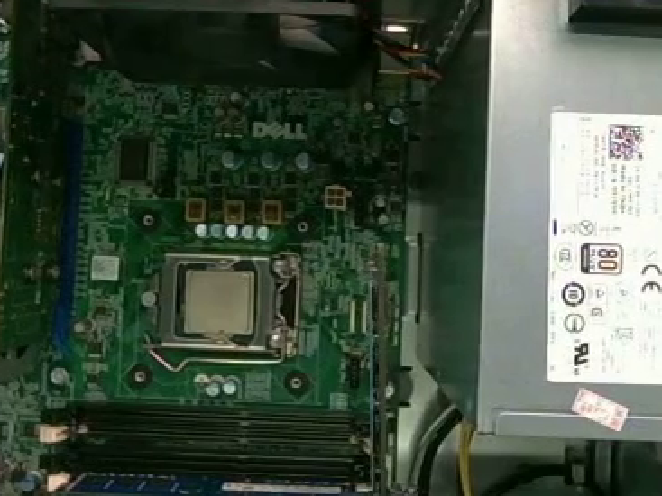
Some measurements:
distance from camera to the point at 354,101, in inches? 13.7 inches
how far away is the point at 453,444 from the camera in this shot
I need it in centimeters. 34.8 centimeters
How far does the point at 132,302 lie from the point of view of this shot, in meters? 0.345 meters
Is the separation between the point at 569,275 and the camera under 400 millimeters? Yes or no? yes
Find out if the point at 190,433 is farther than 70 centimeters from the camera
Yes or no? no
